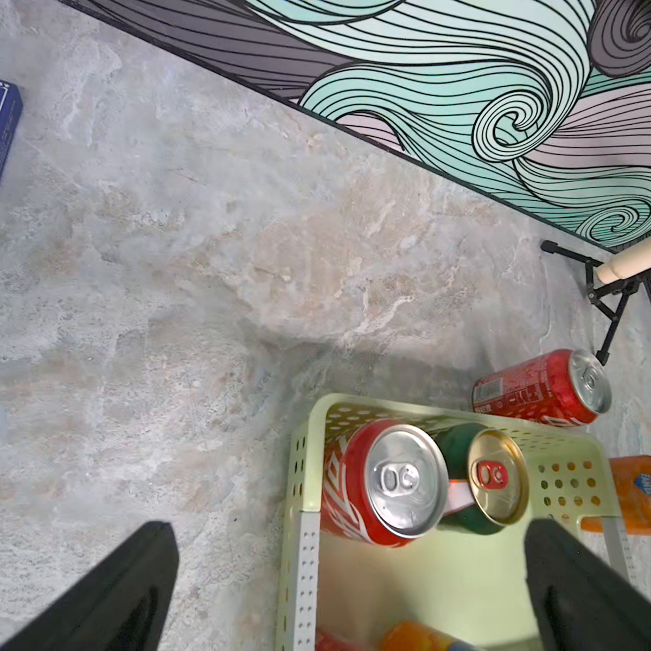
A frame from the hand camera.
How distant is the corner red can @ [556, 389] from the gripper fingertips (mm)? approximately 277mm
Looking down the gripper's axis, how far ahead of the tips is the bright green can @ [487, 500] (mm)? approximately 91mm
Is it a move to the right to line the TCP up with the bright green can @ [487, 500]? yes
